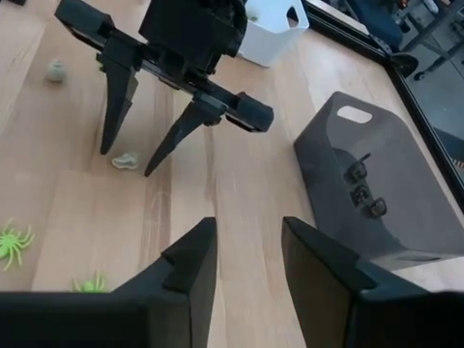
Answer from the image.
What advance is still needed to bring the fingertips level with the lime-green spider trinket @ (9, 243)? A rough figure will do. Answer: 8cm
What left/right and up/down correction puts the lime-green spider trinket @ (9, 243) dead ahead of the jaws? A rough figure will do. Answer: 15cm to the left, then 6cm down
